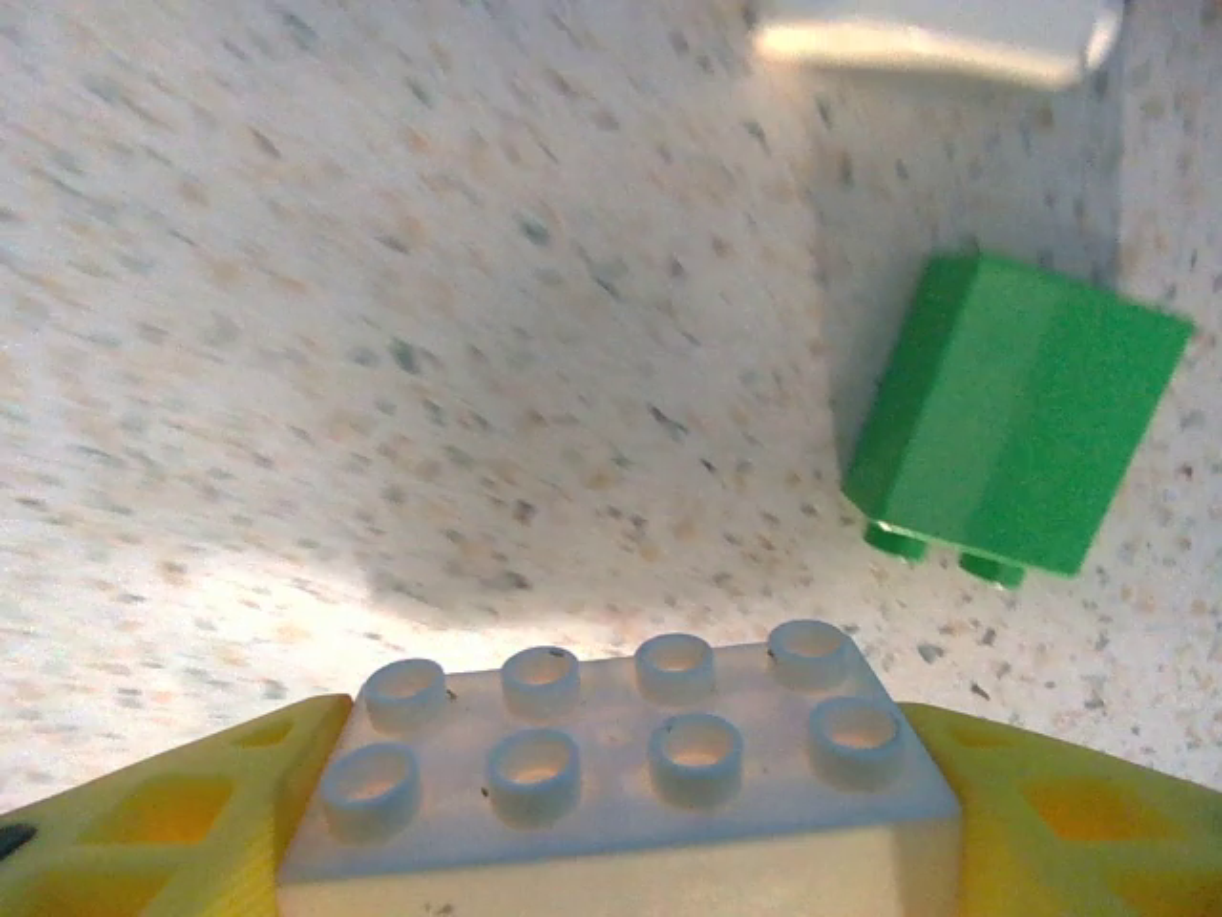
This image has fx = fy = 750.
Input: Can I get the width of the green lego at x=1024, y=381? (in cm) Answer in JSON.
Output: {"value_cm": 3.4}
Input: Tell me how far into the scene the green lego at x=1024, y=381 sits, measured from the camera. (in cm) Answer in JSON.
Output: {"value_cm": 9.8}
